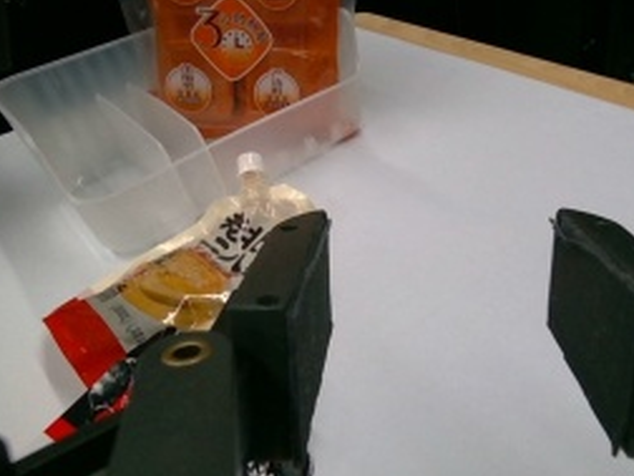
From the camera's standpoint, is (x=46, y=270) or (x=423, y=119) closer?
(x=46, y=270)

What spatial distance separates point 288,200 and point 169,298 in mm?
95

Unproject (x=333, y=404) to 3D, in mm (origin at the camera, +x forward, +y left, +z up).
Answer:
(258, -8, -77)

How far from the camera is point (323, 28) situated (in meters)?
0.407

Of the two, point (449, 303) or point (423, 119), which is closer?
point (449, 303)

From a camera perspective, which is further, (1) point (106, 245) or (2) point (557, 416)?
(1) point (106, 245)

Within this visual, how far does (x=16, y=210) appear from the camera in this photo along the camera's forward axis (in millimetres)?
451

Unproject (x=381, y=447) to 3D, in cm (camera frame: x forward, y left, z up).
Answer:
(23.7, -2.8, -8.9)

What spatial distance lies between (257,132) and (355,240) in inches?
4.10

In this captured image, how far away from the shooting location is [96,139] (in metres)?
0.455

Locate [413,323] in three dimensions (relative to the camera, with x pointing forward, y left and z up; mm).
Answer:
(283, -51, -44)

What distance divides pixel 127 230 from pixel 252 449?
1.005 ft

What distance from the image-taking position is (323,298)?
95mm

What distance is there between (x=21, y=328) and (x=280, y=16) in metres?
0.265

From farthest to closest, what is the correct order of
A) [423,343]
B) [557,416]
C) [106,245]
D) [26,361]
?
[106,245]
[26,361]
[423,343]
[557,416]

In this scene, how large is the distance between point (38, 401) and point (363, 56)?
428 millimetres

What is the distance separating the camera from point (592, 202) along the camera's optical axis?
323 millimetres

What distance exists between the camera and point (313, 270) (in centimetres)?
8.5

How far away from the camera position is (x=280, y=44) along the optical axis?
16.19 inches

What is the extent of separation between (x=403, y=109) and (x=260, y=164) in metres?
0.157

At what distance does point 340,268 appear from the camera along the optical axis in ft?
1.071

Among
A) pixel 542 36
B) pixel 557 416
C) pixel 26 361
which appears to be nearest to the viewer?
pixel 557 416

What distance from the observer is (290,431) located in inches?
3.01
